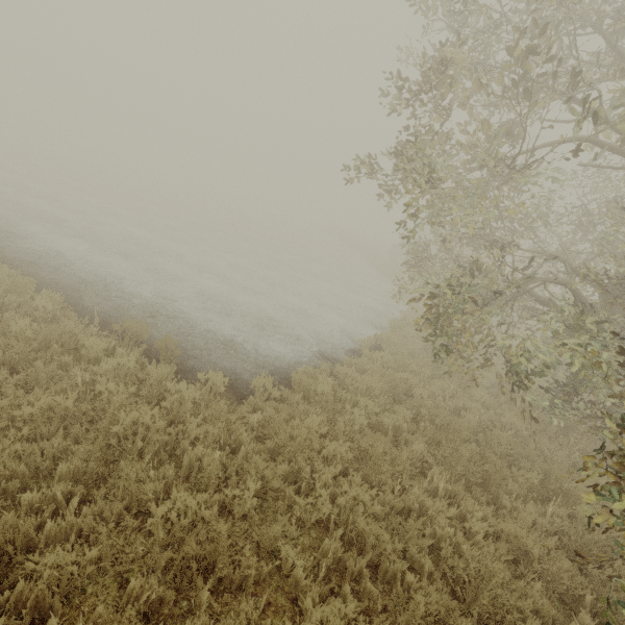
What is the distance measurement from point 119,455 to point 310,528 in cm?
277

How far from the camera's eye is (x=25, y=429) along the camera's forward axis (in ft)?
12.6

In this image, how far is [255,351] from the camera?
8.72 meters

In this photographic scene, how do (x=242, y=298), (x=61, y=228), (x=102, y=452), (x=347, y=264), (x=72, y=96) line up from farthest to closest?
(x=72, y=96)
(x=347, y=264)
(x=61, y=228)
(x=242, y=298)
(x=102, y=452)

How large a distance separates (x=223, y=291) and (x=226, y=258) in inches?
242

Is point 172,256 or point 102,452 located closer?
point 102,452

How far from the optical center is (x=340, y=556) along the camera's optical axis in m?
4.05

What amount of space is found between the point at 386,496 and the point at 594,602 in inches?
109

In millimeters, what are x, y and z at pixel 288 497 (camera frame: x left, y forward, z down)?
(341, 4649, 2536)

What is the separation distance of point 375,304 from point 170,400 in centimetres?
1371

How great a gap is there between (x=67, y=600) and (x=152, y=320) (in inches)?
247

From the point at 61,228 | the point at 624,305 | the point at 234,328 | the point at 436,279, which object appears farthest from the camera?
the point at 61,228

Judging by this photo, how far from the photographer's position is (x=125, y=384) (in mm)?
5797

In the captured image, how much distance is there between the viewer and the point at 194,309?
10.0 meters

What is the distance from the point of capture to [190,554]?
3.29 metres

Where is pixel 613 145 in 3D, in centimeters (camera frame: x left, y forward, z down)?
(-645, 720, -360)

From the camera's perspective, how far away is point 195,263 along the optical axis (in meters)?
15.3

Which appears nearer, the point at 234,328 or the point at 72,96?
the point at 234,328

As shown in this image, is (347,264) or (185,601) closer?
(185,601)

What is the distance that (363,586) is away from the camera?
3.95m

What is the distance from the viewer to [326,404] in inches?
251
